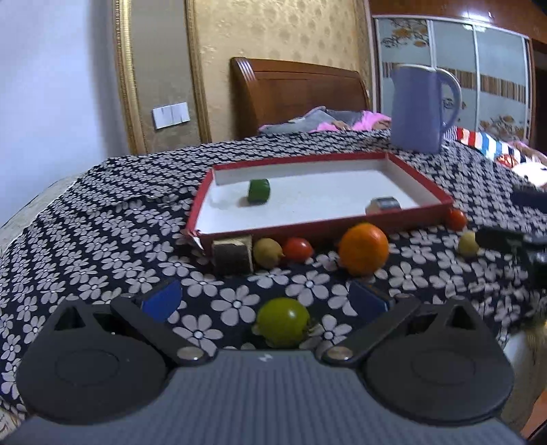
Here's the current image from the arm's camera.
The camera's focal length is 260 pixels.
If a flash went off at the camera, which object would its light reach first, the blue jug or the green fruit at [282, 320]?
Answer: The green fruit
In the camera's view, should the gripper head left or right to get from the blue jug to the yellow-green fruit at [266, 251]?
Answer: Left
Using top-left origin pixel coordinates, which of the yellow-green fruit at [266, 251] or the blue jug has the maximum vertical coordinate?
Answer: The yellow-green fruit
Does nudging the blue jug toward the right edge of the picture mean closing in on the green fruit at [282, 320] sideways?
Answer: No
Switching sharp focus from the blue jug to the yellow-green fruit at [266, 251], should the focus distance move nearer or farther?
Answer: Nearer
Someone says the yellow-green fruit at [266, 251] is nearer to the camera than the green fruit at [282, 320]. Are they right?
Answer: No
